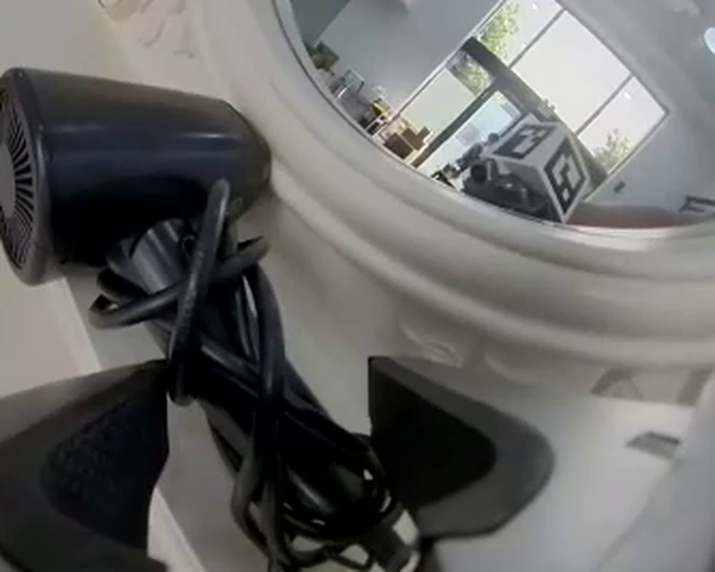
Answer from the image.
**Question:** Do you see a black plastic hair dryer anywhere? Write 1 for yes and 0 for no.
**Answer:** 1

